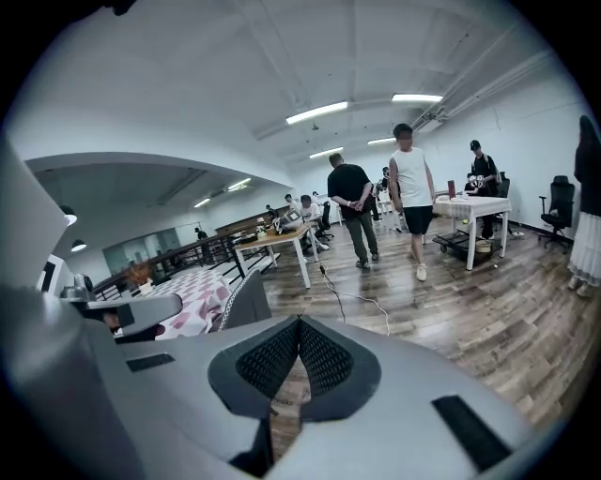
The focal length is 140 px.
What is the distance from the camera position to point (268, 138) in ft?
11.844

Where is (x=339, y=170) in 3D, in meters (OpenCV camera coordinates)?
(0.482, -0.941, 1.618)

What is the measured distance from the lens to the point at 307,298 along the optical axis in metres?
1.607

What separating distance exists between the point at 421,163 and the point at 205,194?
7380 millimetres

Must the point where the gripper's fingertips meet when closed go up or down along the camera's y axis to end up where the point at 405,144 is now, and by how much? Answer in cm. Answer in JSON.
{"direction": "up", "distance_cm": 113.8}

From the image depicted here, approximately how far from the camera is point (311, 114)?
213.4 cm

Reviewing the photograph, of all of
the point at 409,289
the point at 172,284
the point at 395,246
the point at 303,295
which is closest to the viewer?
the point at 172,284

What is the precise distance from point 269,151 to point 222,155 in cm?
267.1

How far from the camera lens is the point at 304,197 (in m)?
2.993

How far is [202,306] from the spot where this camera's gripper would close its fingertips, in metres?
0.592

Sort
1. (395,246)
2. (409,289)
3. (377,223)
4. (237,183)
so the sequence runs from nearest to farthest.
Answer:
(409,289), (395,246), (377,223), (237,183)

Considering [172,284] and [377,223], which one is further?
[377,223]

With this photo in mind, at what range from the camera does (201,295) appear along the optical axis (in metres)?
0.569

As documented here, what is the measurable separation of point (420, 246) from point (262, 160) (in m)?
4.229

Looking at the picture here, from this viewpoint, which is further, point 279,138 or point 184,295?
point 279,138

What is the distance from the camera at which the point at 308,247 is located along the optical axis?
3.520m

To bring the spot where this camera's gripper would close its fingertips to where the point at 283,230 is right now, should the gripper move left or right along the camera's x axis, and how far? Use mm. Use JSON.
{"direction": "left", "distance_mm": 237}

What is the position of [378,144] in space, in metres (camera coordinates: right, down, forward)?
(2.897, -3.746, 4.238)

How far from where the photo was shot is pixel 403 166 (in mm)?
1225

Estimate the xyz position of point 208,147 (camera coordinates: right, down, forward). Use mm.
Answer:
(-1533, -1637, 1851)

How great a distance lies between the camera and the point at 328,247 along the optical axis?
314.7 centimetres

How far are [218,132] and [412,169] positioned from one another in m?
3.163

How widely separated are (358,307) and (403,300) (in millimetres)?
442

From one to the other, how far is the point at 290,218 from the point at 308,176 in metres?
4.298

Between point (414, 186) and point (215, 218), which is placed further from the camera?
point (215, 218)

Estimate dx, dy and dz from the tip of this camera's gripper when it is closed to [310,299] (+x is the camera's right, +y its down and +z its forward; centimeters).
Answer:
(11.6, 57.1, 146.7)

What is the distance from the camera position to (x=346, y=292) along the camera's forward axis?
152.8 centimetres
